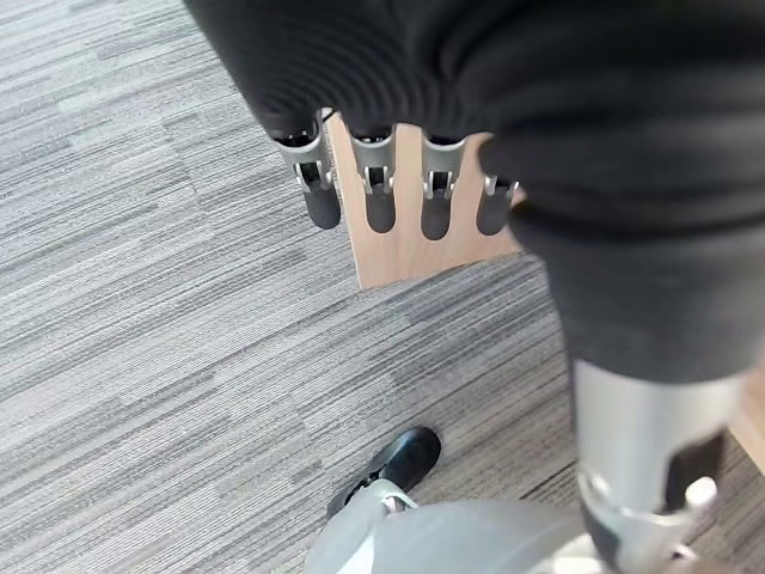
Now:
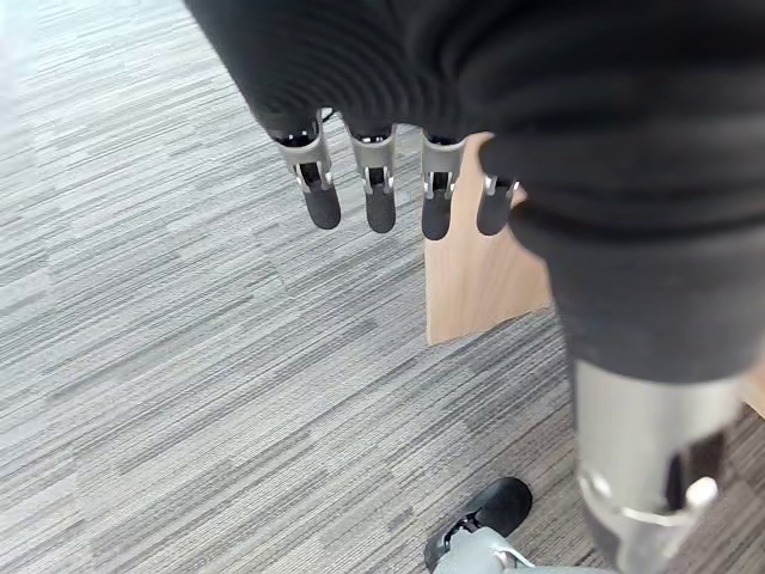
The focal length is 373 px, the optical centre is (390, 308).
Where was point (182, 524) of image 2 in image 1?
[62, 462]
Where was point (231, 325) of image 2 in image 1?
[128, 240]
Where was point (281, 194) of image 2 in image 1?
[204, 75]
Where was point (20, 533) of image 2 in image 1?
out of view
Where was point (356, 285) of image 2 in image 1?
[287, 205]
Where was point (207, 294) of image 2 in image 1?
[101, 197]
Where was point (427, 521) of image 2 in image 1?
[335, 475]
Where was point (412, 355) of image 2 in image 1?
[343, 297]
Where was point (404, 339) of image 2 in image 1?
[336, 277]
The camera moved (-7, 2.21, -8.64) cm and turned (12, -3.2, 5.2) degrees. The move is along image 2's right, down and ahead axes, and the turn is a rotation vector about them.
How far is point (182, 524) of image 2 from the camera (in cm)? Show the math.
In image 1: (62, 462)
Lens distortion: small
With the camera's turn undone = (62, 462) rotated by (-12, 3.2, -5.2) degrees = (79, 585)
Parallax in x = 79 - 182 = -103 px
Pixels from centre = 79 - 390 = -311 px
Depth = (focal length * move right - pixels from centre * move ahead) / parallax = (373 * (-7) - (-311) * (-8.64)) / (-103) = (-2611 - 2687.04) / (-103) = -5298.04 / (-103) = 51.4 cm
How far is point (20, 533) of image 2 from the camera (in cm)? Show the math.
In image 1: out of view, so can't triangulate
Depth ~ 50.8 cm
